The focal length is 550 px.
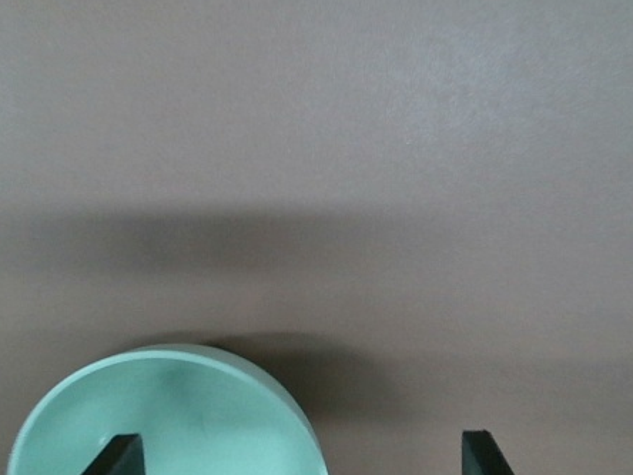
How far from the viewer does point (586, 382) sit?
0.258 metres

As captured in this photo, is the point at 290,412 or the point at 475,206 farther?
the point at 475,206

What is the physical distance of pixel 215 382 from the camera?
0.264 m

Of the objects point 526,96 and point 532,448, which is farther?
point 532,448

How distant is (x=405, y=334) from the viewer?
0.261 meters

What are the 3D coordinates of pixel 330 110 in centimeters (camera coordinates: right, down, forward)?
(0.6, -5.7, 24.9)

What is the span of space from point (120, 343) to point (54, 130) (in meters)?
0.105

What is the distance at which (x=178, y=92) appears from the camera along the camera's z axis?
0.832 ft

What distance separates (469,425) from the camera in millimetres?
266

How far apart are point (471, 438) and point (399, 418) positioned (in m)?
0.133

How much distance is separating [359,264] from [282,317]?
0.045 metres

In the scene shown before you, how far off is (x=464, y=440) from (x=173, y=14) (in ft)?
0.697

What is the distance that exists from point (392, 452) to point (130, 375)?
132mm

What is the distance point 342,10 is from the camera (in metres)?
0.243

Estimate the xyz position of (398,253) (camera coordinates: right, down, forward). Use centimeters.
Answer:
(3.8, 0.7, 25.6)

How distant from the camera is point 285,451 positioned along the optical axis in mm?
259

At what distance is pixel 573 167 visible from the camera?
9.63 inches

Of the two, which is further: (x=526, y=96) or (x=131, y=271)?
(x=131, y=271)

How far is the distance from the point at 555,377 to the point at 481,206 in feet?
0.298

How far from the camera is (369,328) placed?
0.262 meters

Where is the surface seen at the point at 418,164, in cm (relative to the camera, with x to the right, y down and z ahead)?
(4.7, -3.3, 25.0)
